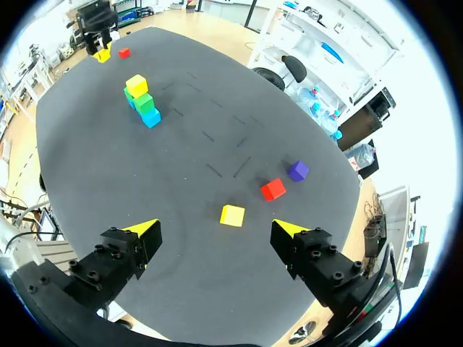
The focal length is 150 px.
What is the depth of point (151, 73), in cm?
33.9
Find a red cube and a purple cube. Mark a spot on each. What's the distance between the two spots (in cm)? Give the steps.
Red cube: at (273, 189), depth ≈ 25.9 cm
Purple cube: at (298, 170), depth ≈ 28.3 cm
Difference across the image ≈ 7.1 cm
Depth difference = 28.3 - 25.9 = 2.4 cm
Distance = √(difference across the image² + depth difference²) = √(7.1² + 2.4²) = 7.5 cm
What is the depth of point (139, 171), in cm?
25.3
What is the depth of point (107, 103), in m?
0.284
